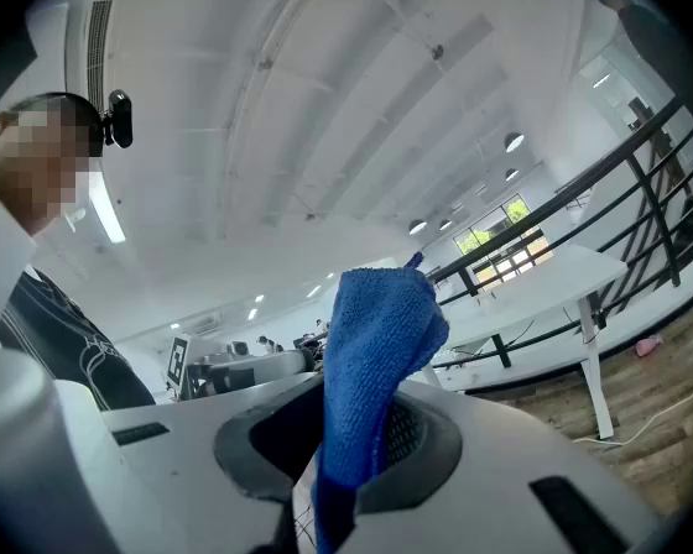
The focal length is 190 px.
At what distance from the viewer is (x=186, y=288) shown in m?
2.784

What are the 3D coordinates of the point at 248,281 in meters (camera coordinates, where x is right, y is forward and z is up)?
(-2.003, 3.561, -0.078)

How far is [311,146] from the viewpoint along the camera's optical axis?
257.4 cm

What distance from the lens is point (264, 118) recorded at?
1.790 m

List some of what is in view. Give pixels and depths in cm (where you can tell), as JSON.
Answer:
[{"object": "railing", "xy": [640, 174]}, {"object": "white table", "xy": [542, 282]}, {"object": "cloth", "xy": [373, 354], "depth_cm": 7.8}]

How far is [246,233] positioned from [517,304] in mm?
3986

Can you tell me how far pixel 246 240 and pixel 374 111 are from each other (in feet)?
10.723

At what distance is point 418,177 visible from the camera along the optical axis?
14.472ft

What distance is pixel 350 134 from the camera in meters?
2.762

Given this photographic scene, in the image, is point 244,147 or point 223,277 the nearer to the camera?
point 244,147

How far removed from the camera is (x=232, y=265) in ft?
10.861

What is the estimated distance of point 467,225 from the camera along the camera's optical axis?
5.641 m

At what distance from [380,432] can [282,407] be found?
0.046 meters

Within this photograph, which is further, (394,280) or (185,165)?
(185,165)

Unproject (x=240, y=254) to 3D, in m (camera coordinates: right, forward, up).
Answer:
(-2.072, 3.387, 0.462)

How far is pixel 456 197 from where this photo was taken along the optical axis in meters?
5.283

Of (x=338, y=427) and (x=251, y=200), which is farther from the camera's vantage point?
(x=251, y=200)

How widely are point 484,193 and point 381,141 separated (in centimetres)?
391.0
